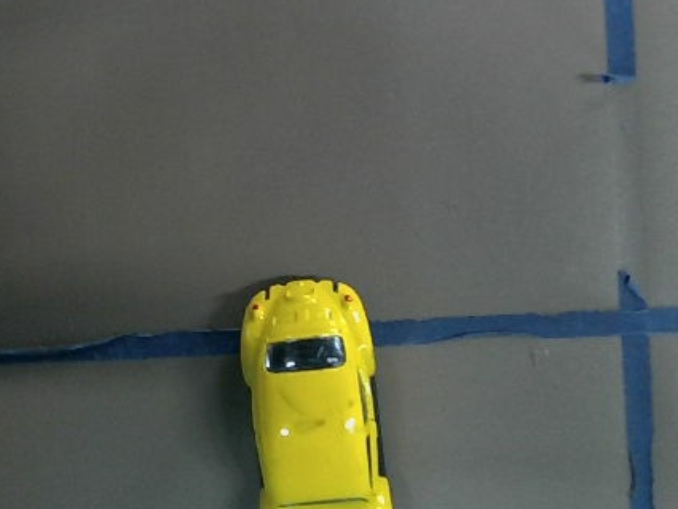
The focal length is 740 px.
the surface at (627, 423) z distance from camera (cm)	28.1
spatial distance the surface at (533, 163) to the car located at (315, 466) (cm)	13.0
the car located at (315, 466) depth (cm)	24.3
distance camera to the surface at (533, 163) (cm)	26.9
the surface at (187, 452) z distance from camera (cm)	27.9
the surface at (370, 147) observed depth (cm)	26.6
straight-line distance the surface at (370, 147) to the surface at (256, 323) (cm)	7.5
Euclidean distance the surface at (128, 430) to the surface at (187, 452) (cm)	2.4
